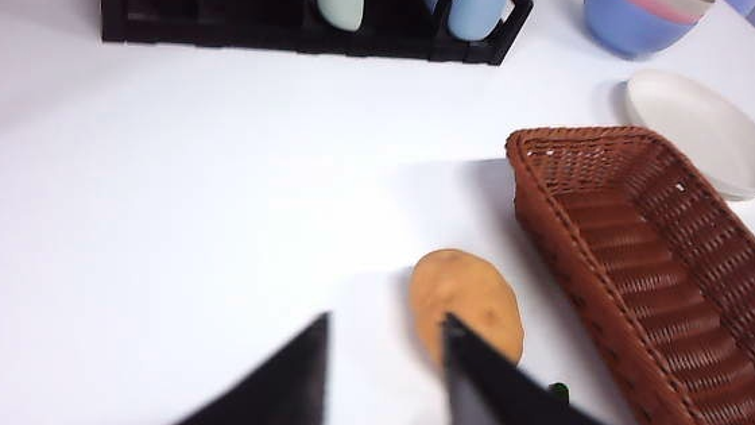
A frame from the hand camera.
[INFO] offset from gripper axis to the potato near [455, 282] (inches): right by 1.6; down by 3.8
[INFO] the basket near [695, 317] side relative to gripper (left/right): right
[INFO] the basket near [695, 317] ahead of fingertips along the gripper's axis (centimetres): 30.4
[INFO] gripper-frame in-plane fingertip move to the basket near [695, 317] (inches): right by 9.4; down by 6.8
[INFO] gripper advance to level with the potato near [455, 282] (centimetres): 21.3
